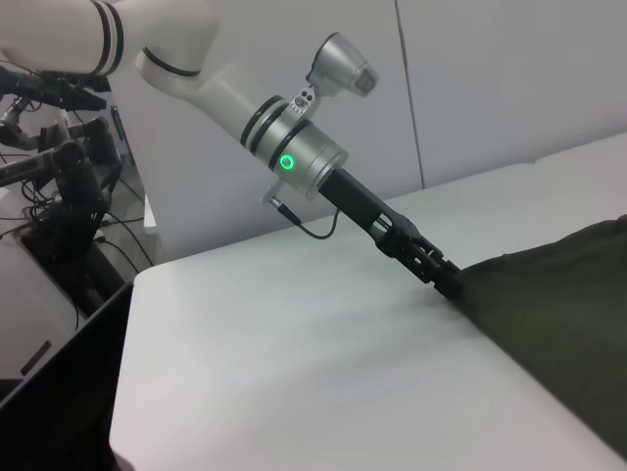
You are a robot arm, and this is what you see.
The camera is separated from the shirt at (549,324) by 48.0 cm.
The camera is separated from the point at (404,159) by 87.2 cm.
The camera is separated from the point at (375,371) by 47.4 cm.
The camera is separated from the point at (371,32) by 79.1 cm.
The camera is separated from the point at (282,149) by 49.5 cm.
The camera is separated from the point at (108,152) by 185.9 cm.
